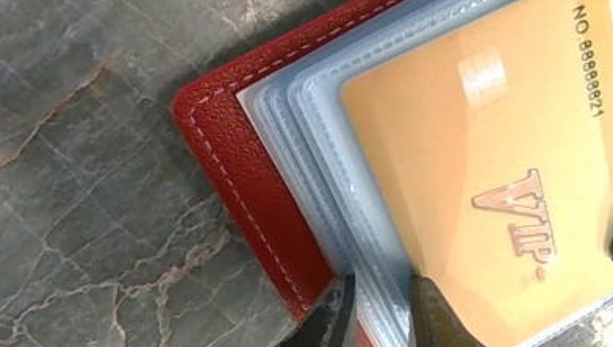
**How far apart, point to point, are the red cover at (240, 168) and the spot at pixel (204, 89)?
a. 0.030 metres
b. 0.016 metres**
b.

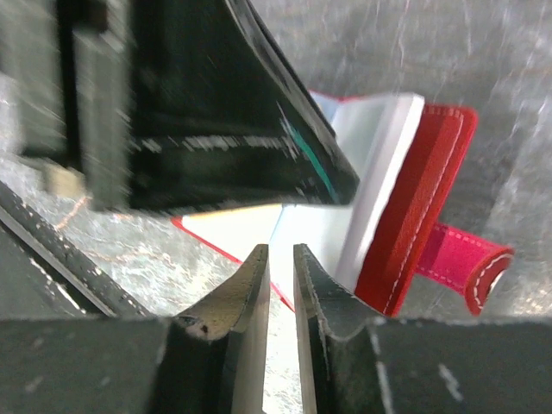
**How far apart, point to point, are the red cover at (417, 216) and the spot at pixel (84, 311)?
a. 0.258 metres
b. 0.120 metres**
a.

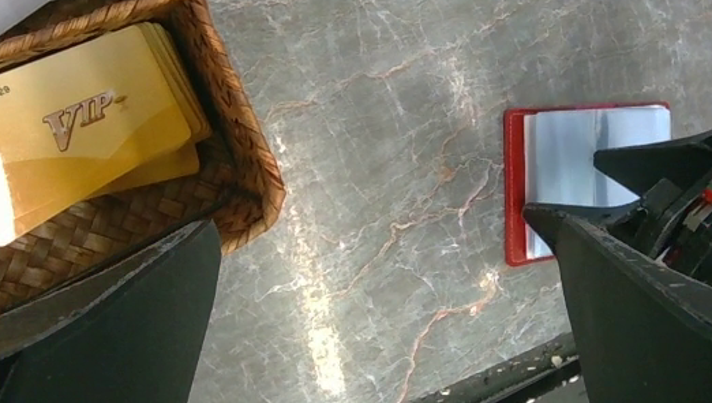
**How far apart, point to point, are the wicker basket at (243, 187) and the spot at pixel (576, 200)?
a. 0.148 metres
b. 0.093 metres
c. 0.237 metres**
c.

